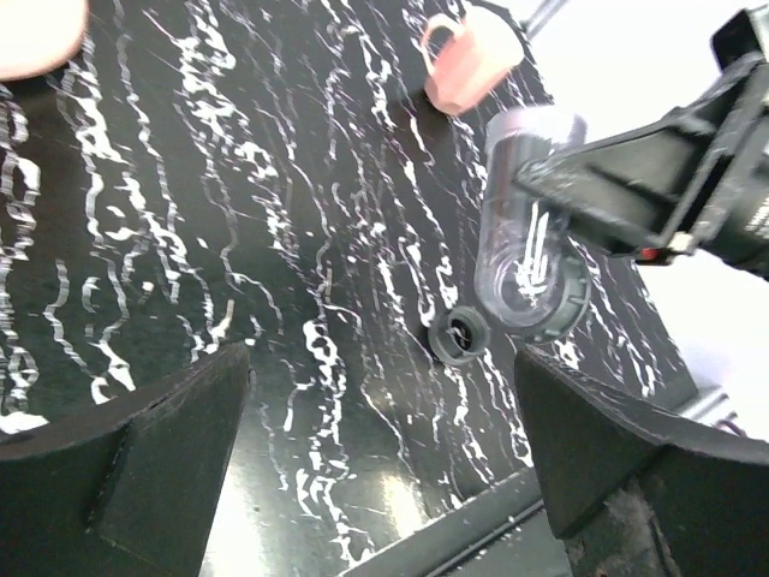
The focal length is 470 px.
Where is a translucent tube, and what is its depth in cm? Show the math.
Pixel: (519, 279)
Endpoints: (509, 328), (540, 107)
Span in pixels = √((540 - 509)² + (328 - 107)²) = 223 px
Physical span ≈ 12.2 cm
Depth = focal length × physical span / span in pixels = 470 × 12.2 / 223 = 25.7 cm
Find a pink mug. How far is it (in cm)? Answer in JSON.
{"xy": [482, 53], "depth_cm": 53.5}
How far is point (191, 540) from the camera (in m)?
0.106
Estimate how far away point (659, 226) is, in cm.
23.9
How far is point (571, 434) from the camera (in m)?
0.105
